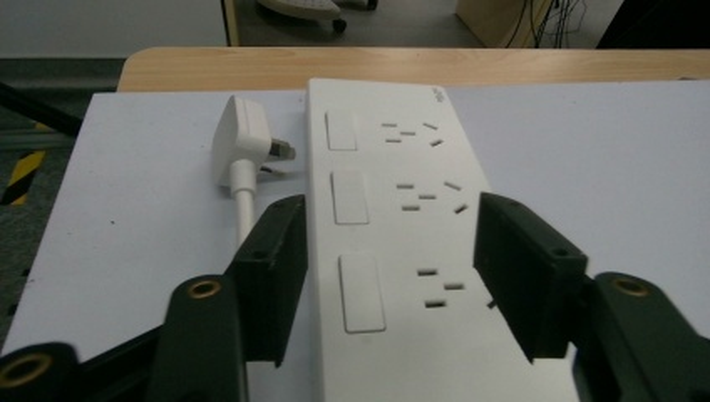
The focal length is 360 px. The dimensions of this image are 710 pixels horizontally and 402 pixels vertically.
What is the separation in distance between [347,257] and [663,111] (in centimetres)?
31.6

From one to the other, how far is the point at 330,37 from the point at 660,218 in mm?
1566

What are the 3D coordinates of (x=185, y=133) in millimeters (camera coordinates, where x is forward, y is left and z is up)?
(206, 97, 39)

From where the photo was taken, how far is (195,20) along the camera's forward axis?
1133 millimetres

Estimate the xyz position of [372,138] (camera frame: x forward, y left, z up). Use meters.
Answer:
(0.187, -0.009, 0.032)

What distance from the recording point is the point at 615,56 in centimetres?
40.6

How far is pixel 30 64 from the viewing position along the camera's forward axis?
3.641 feet

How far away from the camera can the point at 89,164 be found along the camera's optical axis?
0.595ft

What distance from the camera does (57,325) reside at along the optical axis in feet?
0.43

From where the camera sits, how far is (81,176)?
176 millimetres

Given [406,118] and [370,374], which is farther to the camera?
[406,118]

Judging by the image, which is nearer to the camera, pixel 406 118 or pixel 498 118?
pixel 406 118

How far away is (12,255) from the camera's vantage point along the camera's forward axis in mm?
781

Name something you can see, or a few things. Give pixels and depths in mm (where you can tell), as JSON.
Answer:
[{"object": "power strip", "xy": [394, 243], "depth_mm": 146}, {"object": "cord", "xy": [245, 213]}]

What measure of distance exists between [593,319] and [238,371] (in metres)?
0.06

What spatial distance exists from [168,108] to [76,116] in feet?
3.81

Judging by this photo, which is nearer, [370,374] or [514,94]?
[370,374]

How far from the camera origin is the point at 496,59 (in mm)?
362
